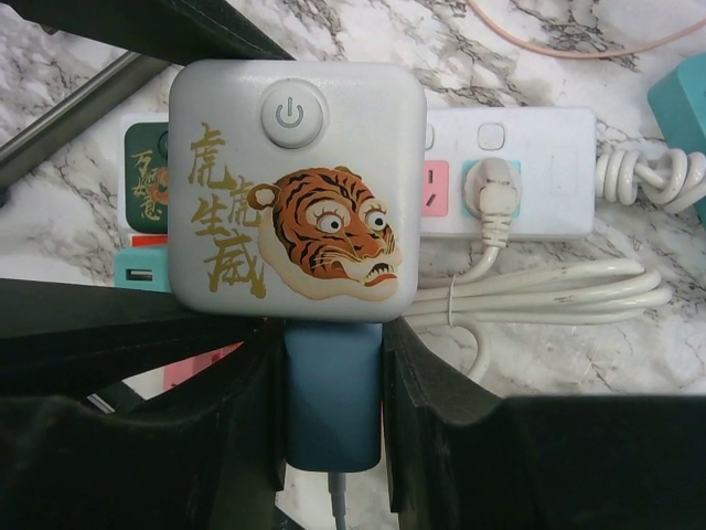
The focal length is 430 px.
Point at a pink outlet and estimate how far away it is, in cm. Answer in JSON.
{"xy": [435, 207], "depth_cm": 26.0}
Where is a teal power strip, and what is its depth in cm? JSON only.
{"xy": [677, 98], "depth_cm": 26.1}
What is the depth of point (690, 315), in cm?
26.9
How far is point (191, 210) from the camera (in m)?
0.095
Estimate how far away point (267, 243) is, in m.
0.093
